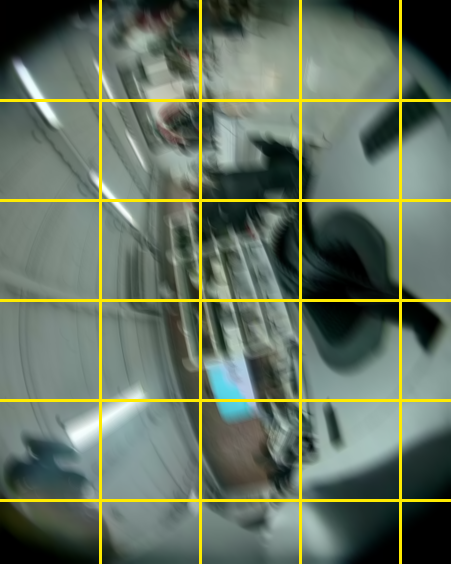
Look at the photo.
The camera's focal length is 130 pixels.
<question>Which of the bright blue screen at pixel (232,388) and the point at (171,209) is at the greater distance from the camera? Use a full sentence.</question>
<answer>Ranking the bright blue screen at pixel (232,388) and the point at (171,209) by depth, the farther comes out as the point at (171,209).</answer>
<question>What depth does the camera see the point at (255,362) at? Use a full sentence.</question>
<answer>From the look of it, the point at (255,362) is 238 cm from the camera.</answer>
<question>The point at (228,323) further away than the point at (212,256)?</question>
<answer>No</answer>
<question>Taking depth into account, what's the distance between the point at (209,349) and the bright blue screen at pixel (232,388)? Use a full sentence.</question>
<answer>The real-world distance between the point at (209,349) and the bright blue screen at pixel (232,388) is approximately 90 cm.</answer>
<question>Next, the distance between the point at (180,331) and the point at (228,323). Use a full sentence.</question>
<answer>The estimated distance from the point at (228,323) to the point at (180,331) is 133 cm.</answer>
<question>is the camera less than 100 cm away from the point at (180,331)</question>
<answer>No</answer>
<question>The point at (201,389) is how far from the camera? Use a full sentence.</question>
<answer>In this image, the depth of the point at (201,389) is roughly 240 cm.</answer>
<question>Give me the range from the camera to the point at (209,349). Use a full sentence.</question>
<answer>The distance between the lens and the point at (209,349) is 264 cm.</answer>
